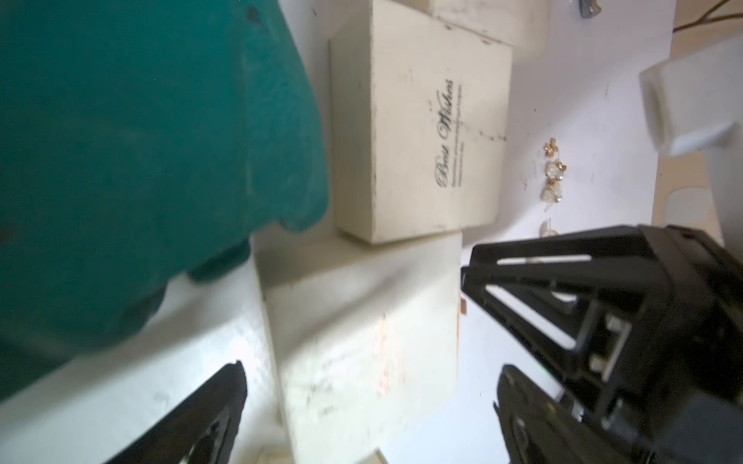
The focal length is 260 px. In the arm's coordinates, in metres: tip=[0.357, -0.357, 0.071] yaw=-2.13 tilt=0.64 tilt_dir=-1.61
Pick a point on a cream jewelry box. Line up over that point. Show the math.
Cream jewelry box: pixel (362, 341)
Where the gripper would land: (354, 358)
Offset right in the picture ~ 0.003 m
Offset up in the picture ~ 0.006 m
Picture right, in the arm's axes = (cos(yaw), sin(yaw)) = (cos(-2.13), sin(-2.13)) = (-0.531, -0.848)
Picture up, in the arm's axes = (-sin(yaw), cos(yaw)) = (0.848, -0.531)
Move = offset right * picture right + offset up * picture up = 0.003 * (-0.531, -0.848) + 0.006 * (0.848, -0.531) = (0.003, -0.006) m
New position = tip + move = (0.357, -0.357) + (0.003, -0.006) = (0.360, -0.363) m
Length of the move = sqrt(0.003**2 + (-0.006)**2) = 0.007 m
Lined up to begin with (within 0.02 m)? 0.007 < 0.02, so yes
